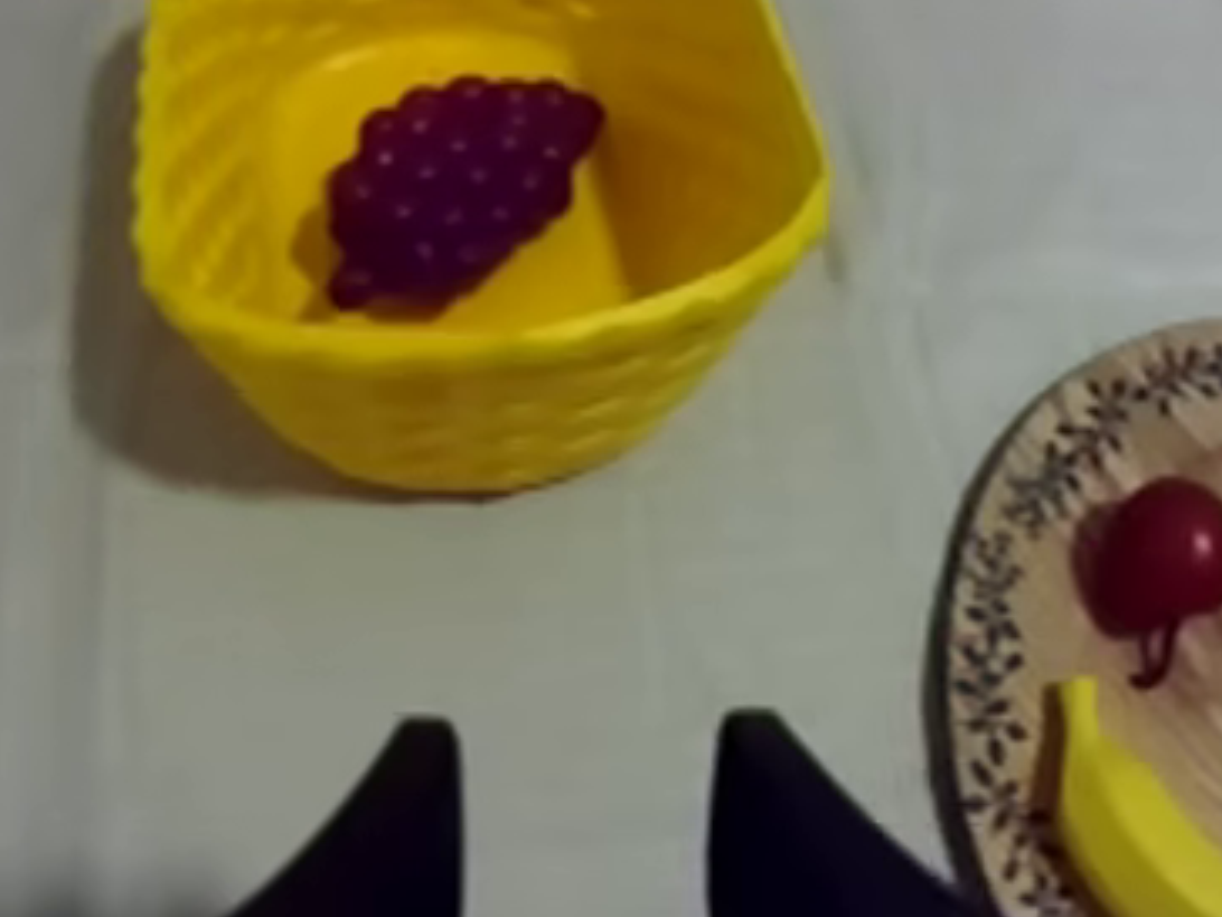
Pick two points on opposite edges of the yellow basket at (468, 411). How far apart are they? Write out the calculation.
Real span ≈ 19.2 cm
Edges: (135, 176), (827, 176)
Apparent span = 827 - 135 = 692 px
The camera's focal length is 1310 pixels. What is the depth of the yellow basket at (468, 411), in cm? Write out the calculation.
Distance = focal length × real span / apparent span = 1310 × 19.2 / 692 = 36.3 cm
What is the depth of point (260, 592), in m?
0.40
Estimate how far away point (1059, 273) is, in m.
0.48
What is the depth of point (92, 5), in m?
0.52
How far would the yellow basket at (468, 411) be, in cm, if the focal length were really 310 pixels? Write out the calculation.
Distance = focal length × real span / apparent span = 310 × 19.2 / 692 = 8.6 cm
